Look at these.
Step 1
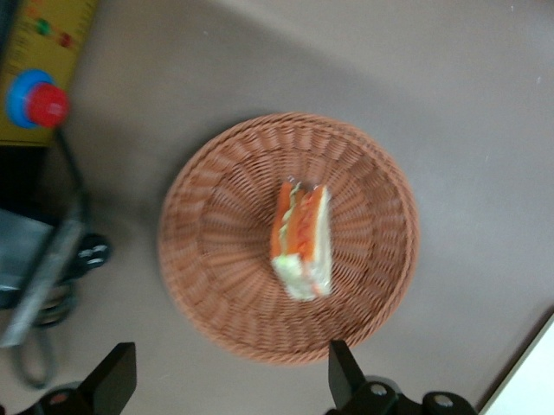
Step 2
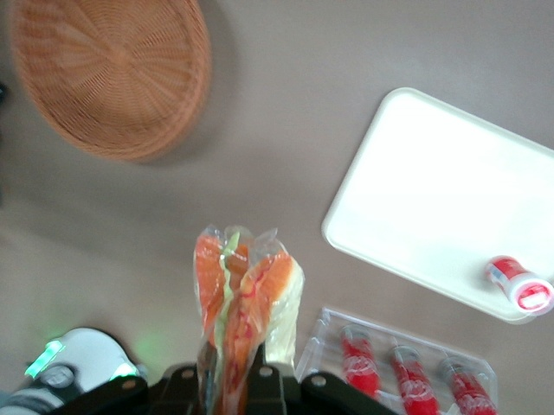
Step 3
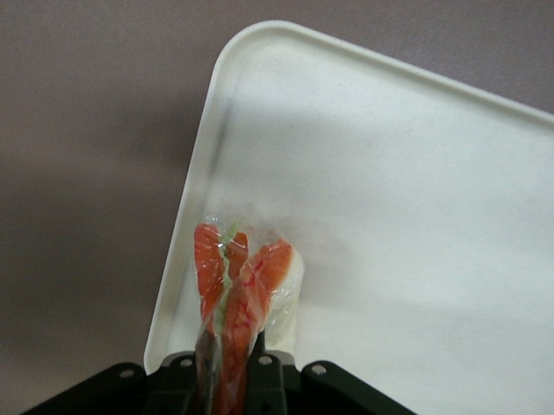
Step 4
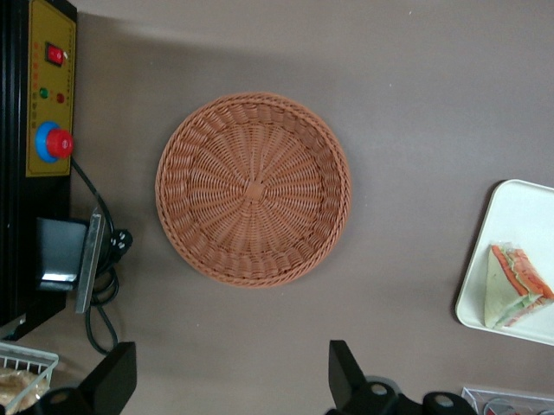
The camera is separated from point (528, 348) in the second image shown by 576 mm.
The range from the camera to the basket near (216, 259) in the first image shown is 413 mm.
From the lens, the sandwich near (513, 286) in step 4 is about 519 mm away.
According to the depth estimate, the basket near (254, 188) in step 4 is 541 mm from the camera.
